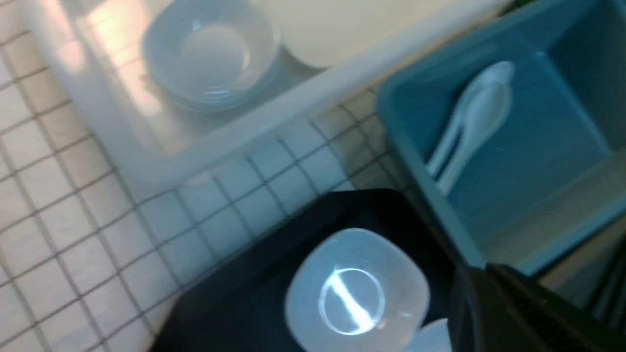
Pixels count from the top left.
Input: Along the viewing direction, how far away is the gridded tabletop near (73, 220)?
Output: 428 mm.
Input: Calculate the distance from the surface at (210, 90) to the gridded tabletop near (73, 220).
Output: 182 mm.
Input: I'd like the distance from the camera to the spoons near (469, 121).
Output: 503 mm.
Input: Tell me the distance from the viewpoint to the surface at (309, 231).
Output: 433 mm.
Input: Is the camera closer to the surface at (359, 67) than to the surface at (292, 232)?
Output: Yep.
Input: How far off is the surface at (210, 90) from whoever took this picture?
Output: 444 mm.
